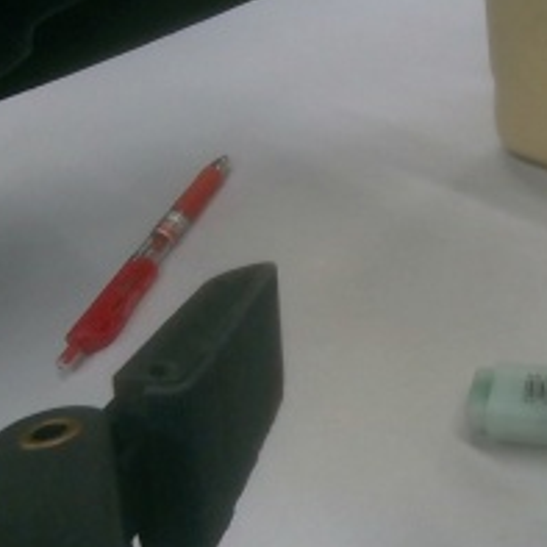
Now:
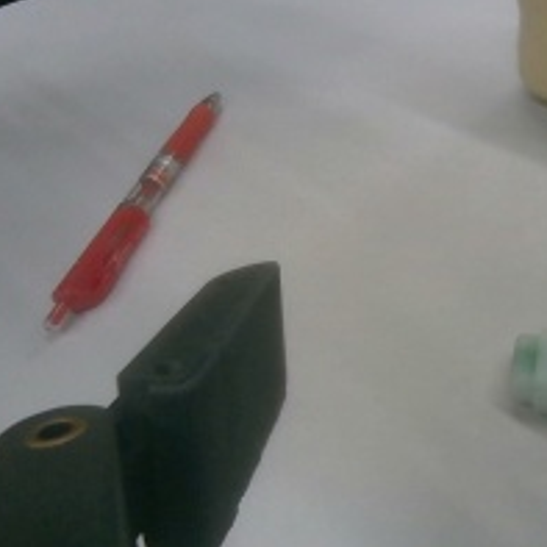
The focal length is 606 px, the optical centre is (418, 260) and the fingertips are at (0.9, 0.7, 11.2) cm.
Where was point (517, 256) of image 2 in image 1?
[487, 298]
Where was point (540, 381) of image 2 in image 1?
[492, 410]
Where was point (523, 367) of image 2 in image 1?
[478, 398]
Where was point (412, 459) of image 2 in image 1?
[379, 482]
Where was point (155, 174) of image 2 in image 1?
[165, 229]
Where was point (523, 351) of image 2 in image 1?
[479, 382]
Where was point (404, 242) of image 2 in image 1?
[385, 286]
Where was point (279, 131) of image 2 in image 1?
[279, 189]
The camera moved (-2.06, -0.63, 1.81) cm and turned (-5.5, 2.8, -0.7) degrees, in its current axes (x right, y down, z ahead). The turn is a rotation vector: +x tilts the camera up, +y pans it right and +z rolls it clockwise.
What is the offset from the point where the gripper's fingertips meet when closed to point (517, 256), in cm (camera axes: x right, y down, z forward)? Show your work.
In image 1: (487, 298)
Lens distortion: small
Without the rotation = (487, 298) rotated by (5.5, -2.8, 0.7) degrees = (457, 240)
Shift in x = 457 − 517 = -60 px
Pixels from centre = 457 − 418 = 39 px
Depth = (focal length × move right − pixels from centre × move ahead) / shift = (606 × (-2.06) − 39 × 1.81) / (-60) = (-1248.36 − 70.59) / (-60) = -1318.95 / (-60) = 22.0 cm
Right of the camera = (x − centre x) × depth / focal length = (517 − 418) × 22.0 / 606 = 3.6 cm
Down from the camera = (y − centre y) × depth / focal length = (256 − 260) × 22.0 / 606 = -0.1 cm
From the fingertips = (right, down, depth) − fingertips = (3.6, -0.1, 22.0) − (0.9, 0.7, 11.2) = (2.7, -0.8, 10.8) cm
Is that point where the fingertips would close? no
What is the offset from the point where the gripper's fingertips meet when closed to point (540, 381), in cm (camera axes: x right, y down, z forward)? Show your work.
In image 1: (492, 410)
Lens distortion: small
Without the rotation = (492, 410) rotated by (5.5, -2.8, 0.7) degrees = (460, 350)
Shift in x = 460 − 540 = -80 px
Pixels from centre = 460 − 418 = 42 px
Depth = (focal length × move right − pixels from centre × move ahead) / shift = (606 × (-2.06) − 42 × 1.81) / (-80) = (-1248.36 − 76.02) / (-80) = -1324.38 / (-80) = 16.6 cm
Right of the camera = (x − centre x) × depth / focal length = (540 − 418) × 16.6 / 606 = 3.3 cm
Down from the camera = (y − centre y) × depth / focal length = (381 − 260) × 16.6 / 606 = 3.3 cm
From the fingertips = (right, down, depth) − fingertips = (3.3, 3.3, 16.6) − (0.9, 0.7, 11.2) = (2.4, 2.6, 5.4) cm
Is that point where the fingertips would close? no
